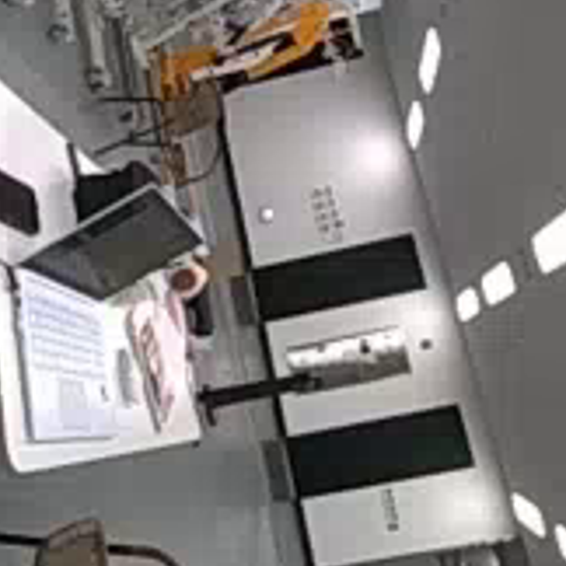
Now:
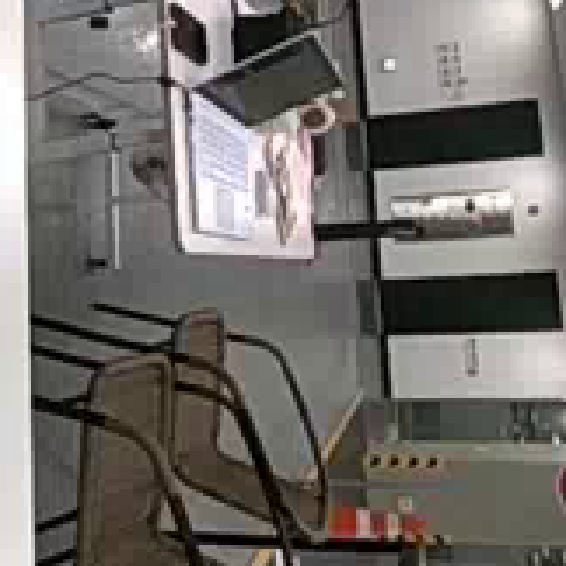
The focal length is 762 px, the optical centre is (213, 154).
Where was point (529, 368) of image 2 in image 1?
[449, 513]
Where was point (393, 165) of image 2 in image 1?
[283, 315]
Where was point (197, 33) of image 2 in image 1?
[25, 198]
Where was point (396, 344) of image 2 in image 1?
[311, 507]
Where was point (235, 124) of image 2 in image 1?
[83, 298]
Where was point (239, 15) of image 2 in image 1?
[81, 175]
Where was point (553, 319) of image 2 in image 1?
[464, 456]
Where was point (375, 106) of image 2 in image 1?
[258, 257]
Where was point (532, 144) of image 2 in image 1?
[414, 279]
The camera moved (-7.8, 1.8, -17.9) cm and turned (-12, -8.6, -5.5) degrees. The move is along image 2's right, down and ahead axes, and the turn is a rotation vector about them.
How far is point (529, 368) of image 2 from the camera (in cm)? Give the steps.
In image 1: (449, 513)
Lens distortion: small
With the camera's turn undone = (449, 513) rotated by (12, 8.6, 5.5) degrees = (529, 372)
Disparity in y = 372 - 368 = 4 px, too small to triangulate
Estimated depth ~ 735.5 cm
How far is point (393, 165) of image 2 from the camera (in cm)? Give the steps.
In image 1: (283, 315)
Lens distortion: small
With the camera's turn undone = (283, 315) rotated by (12, 8.6, 5.5) degrees = (390, 166)
Disparity in x = 390 - 393 = -3 px, too small to triangulate
Estimated depth ~ 753.0 cm
